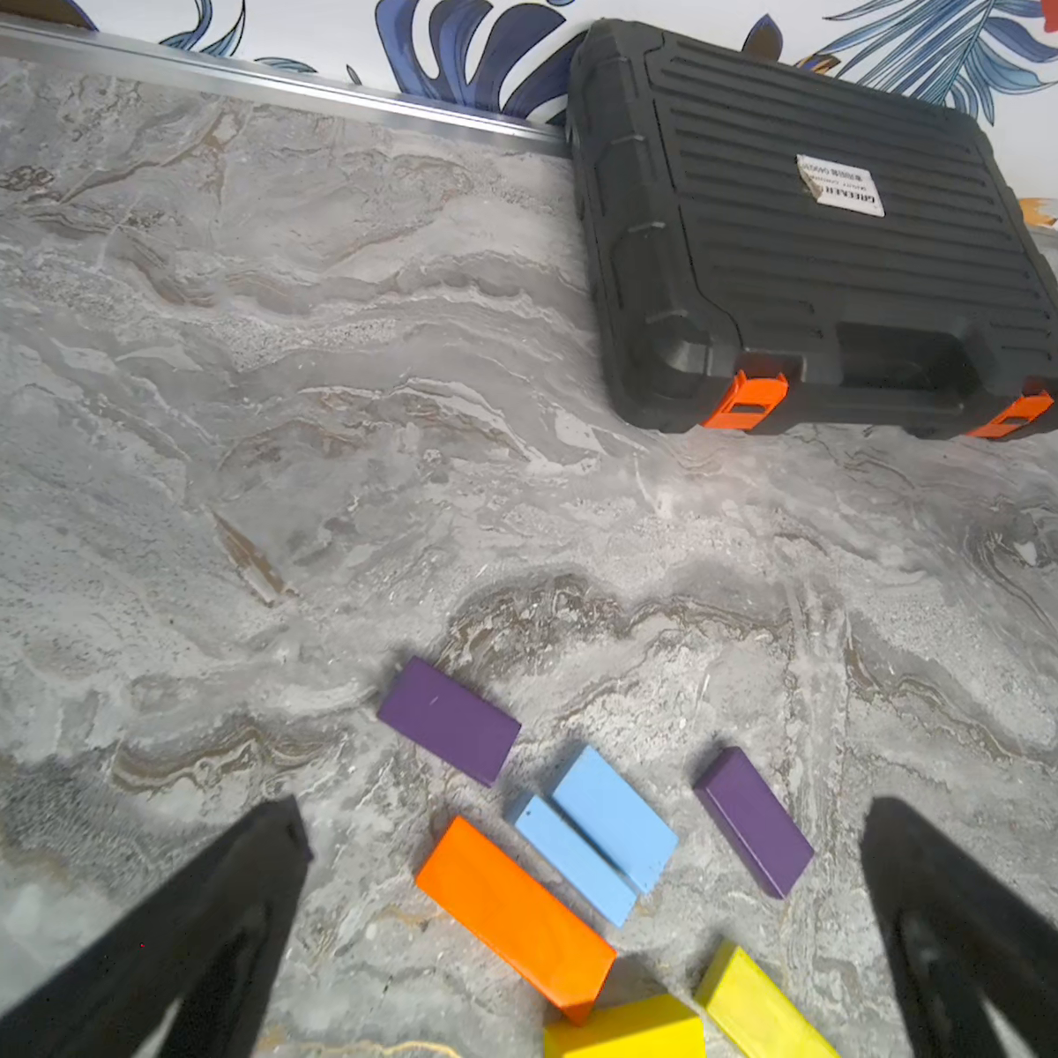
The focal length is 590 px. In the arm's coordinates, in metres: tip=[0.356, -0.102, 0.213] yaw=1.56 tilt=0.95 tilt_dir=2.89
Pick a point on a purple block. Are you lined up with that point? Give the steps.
Purple block: at (451, 719)
Spot straight below the gripper: (445, 816)
Error right in the image: about -0.002 m
Error up in the image: about 0.037 m
Image right, in the arm's axes = (cos(yaw), sin(yaw)) = (cos(1.56), sin(1.56)) = (0.011, 1.000)
Image up, in the arm's axes = (-sin(yaw), cos(yaw)) = (-1.000, 0.011)
Move = error right * image right + error up * image up = -0.002 * (0.011, 1.000) + 0.037 * (-1.000, 0.011) = (-0.037, -0.002) m
New position = tip + move = (0.356, -0.102) + (-0.037, -0.002) = (0.319, -0.104) m
Distance to move = sqrt((-0.037)^2 + (-0.002)^2) = 0.037 m
Lined up (within 0.02 m)? 0.037 >= 0.02, so no
